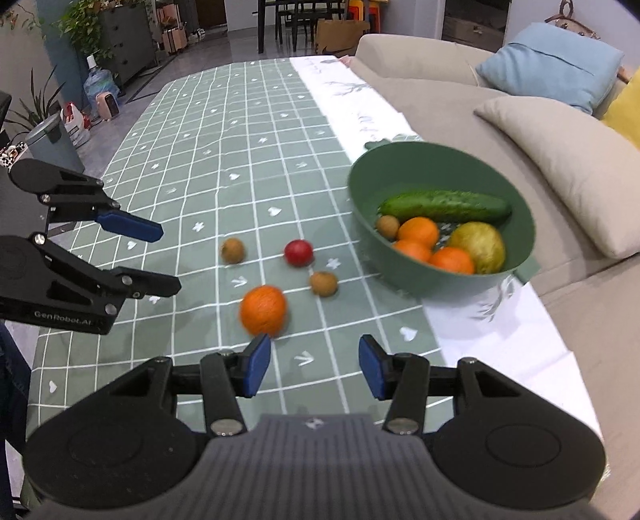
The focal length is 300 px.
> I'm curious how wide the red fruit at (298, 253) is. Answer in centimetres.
Roughly 3 centimetres.
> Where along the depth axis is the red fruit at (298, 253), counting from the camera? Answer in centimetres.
It's about 30 centimetres away.
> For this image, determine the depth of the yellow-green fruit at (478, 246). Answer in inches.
10 inches.
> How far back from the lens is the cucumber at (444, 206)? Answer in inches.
The cucumber at (444, 206) sits about 12 inches away.
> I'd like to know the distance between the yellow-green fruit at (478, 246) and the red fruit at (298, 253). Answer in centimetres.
It's about 18 centimetres.
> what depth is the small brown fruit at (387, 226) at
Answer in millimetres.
I'd estimate 314 millimetres.
